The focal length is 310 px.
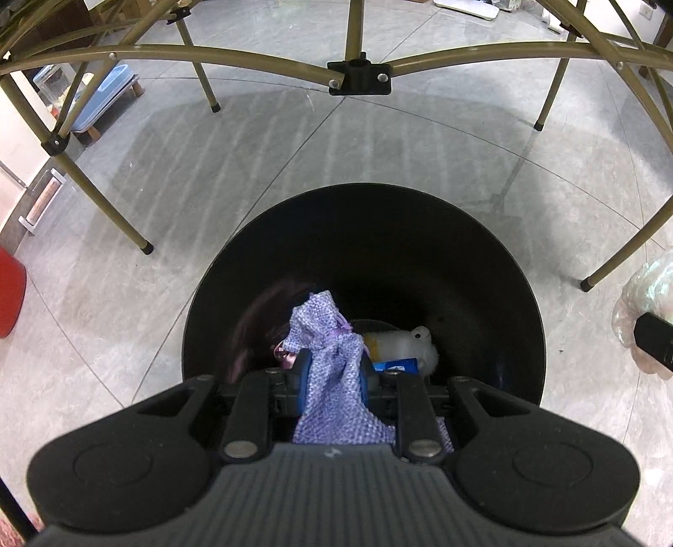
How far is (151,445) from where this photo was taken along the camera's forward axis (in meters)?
0.054

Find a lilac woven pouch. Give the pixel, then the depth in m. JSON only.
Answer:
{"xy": [332, 361], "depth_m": 0.133}

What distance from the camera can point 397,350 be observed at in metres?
0.351

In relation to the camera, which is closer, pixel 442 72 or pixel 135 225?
pixel 135 225

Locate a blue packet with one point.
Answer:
(395, 365)

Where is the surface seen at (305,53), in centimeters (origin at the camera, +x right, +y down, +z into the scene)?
(-9.3, -71.8, 80.3)

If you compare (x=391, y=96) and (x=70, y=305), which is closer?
(x=70, y=305)

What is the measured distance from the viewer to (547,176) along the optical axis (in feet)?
1.768

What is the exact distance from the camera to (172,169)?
62.9 centimetres

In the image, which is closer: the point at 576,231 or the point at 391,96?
the point at 576,231

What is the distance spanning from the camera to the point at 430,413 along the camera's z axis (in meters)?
0.074

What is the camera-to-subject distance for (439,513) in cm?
4.0

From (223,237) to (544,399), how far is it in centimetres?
60.5

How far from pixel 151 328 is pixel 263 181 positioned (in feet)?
1.134

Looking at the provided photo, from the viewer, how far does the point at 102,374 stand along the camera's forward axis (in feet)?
1.483

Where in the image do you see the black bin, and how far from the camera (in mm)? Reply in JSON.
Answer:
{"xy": [483, 269], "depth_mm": 206}

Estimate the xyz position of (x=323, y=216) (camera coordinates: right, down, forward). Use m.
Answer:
(-0.009, -0.048, 0.231)

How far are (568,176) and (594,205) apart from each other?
3.55 inches

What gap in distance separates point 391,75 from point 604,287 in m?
0.549

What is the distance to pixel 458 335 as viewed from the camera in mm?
289
